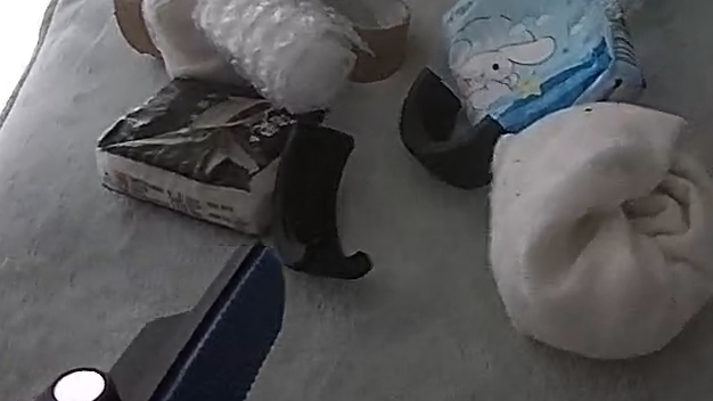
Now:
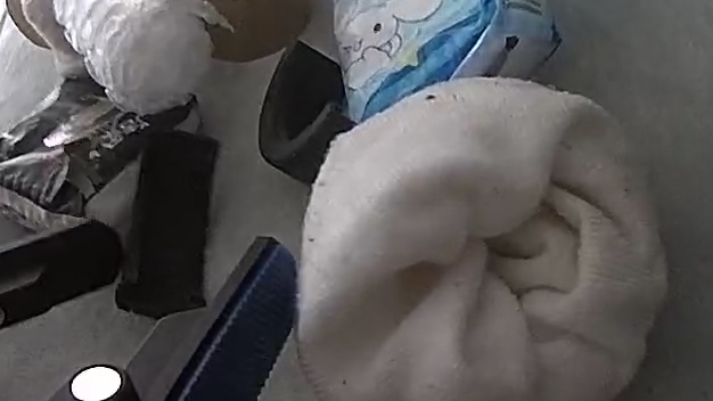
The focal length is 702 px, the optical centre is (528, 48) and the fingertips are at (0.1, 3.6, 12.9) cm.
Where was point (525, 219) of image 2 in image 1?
[652, 190]
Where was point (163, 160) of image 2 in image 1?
[307, 151]
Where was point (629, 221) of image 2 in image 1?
out of view
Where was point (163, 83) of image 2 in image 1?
[316, 89]
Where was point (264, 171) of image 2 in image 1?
[402, 165]
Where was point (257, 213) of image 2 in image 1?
[392, 198]
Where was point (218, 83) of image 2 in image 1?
[341, 96]
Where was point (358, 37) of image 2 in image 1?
[478, 72]
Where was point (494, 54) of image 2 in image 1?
[607, 89]
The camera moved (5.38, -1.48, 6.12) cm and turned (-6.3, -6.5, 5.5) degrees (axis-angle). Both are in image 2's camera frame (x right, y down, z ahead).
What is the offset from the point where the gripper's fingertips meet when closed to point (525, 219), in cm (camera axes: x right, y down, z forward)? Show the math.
Match in image 1: (652, 190)
Lens distortion: small
With the camera's turn undone = (652, 190) rotated by (6.3, 6.5, -5.5) degrees = (743, 97)
Parallax in x = 743 - 525 = 218 px
Pixels from centre = 743 - 528 = 215 px
Depth = (focal length · move right - pixels from centre · move ahead) / parallax = (702 · 5.38 - 215 · 6.12) / 218 = (3776.76 - 1315.8) / 218 = 2460.96 / 218 = 11.3 cm
Right of the camera = (x - centre x) · depth / focal length = (525 - 528) · 11.3 / 702 = 0.0 cm
Down from the camera = (y - centre y) · depth / focal length = (219 - 48) · 11.3 / 702 = 2.8 cm
Offset = (right, down, depth) - fingertips = (0.0, 2.8, 11.3) - (0.1, 3.6, 12.9) = (-0.1, -0.8, -1.6) cm
Would the fingertips close on that exact spot? maybe
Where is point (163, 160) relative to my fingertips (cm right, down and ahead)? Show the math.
Match in image 1: (307, 151)
Lens distortion: too large to triangulate
Estimated depth ≈ 15.8 cm
Right of the camera ≈ -9.2 cm
Down from the camera ≈ 2.8 cm
Offset = (right, down, depth) - fingertips = (-9.2, 2.8, 15.8) - (0.1, 3.6, 12.9) = (-9.3, -0.8, 2.9) cm
Would the fingertips close on that exact spot? no
